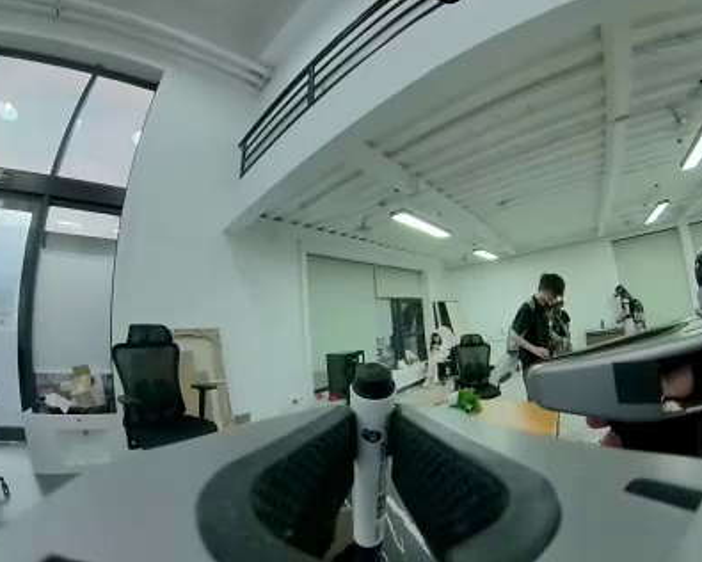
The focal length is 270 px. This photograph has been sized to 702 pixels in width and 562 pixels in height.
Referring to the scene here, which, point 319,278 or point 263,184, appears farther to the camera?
point 319,278

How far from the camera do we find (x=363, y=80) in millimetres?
1537

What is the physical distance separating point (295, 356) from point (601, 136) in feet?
14.528

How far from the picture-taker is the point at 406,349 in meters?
5.822

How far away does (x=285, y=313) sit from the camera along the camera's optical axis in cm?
371.4

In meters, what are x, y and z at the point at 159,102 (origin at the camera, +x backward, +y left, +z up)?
(-2.766, 2.569, 2.318)

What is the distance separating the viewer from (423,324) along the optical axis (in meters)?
6.291

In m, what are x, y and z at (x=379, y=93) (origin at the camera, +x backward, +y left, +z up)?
(-1.421, -0.156, 1.137)

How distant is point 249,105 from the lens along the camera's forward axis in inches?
144.95

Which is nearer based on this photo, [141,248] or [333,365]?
[141,248]

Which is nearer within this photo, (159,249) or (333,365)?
(159,249)

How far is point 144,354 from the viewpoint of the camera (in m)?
1.745

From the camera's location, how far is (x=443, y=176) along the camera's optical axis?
2720 millimetres

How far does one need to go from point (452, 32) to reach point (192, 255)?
10.586 ft

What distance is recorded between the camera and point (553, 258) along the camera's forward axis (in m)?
4.998

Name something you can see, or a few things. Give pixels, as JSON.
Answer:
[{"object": "person", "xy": [542, 322]}, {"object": "pen", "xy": [370, 473]}]

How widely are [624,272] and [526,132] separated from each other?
16.149 ft

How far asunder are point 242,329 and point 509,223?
14.472 feet
